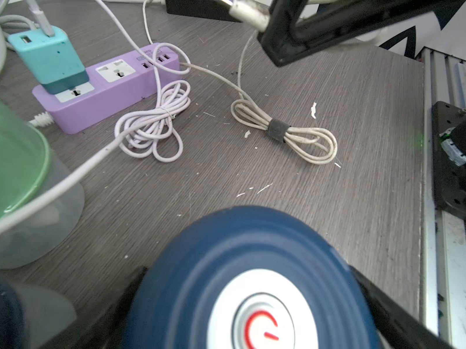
How far should the hand move laterally to line up with the teal adapter, in m? Return JSON. Positive means right.
Answer: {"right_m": -0.178}
Right or left: which way to slide the gripper toward the purple power strip? Return JSON.
Answer: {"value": "left"}
If the gripper moves 0.21 metres in the direction it points, is it still short of the purple power strip, or not? Return JSON.
Answer: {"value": false}
Teleop question: on the wrist feed, do I drive up or down to aim at the purple power strip? Return JSON.
Answer: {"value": "up"}
